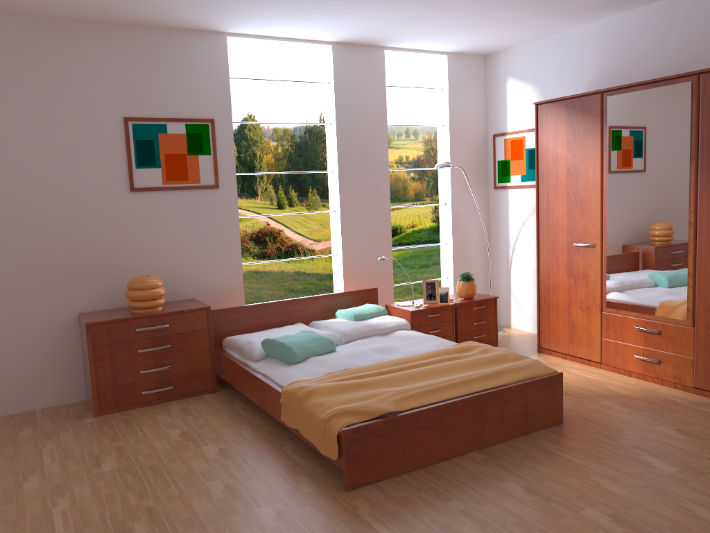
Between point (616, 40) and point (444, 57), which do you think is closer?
point (616, 40)

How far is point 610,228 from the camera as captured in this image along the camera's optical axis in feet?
14.1

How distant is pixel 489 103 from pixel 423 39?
3.57 ft

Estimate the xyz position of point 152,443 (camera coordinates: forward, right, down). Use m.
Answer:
(3.51, -1.15, 1.01)

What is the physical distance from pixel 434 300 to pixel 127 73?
2874 millimetres

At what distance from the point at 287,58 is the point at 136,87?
3023 millimetres

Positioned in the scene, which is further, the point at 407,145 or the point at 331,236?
the point at 407,145

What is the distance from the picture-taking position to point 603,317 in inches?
175

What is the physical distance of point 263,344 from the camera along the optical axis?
4003 millimetres

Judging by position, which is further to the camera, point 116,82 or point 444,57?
point 444,57

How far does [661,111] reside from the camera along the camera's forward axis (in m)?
3.89

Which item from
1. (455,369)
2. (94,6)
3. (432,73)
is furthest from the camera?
(432,73)

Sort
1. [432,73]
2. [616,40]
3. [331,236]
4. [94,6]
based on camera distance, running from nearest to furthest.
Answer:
[94,6], [616,40], [331,236], [432,73]

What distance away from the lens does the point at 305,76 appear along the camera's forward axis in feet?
23.3

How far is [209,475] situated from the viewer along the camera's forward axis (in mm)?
3060

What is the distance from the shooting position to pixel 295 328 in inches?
178

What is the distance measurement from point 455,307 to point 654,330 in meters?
1.50

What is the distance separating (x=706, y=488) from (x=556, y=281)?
2.23 m

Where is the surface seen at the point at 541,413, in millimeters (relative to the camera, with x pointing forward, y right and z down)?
(3431, 1043, 818)

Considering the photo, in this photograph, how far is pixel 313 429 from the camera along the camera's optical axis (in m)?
3.05

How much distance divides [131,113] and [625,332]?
3.79m

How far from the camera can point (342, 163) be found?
5.18 metres

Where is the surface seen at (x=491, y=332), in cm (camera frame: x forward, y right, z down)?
(524, 117, 56)
